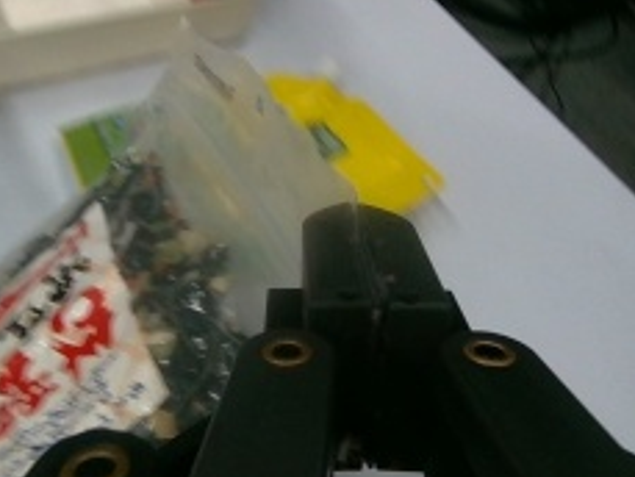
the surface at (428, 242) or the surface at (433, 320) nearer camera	the surface at (433, 320)
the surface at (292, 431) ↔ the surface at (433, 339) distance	2.7 cm
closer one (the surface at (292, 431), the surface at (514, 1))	the surface at (292, 431)
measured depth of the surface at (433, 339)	7.9 cm
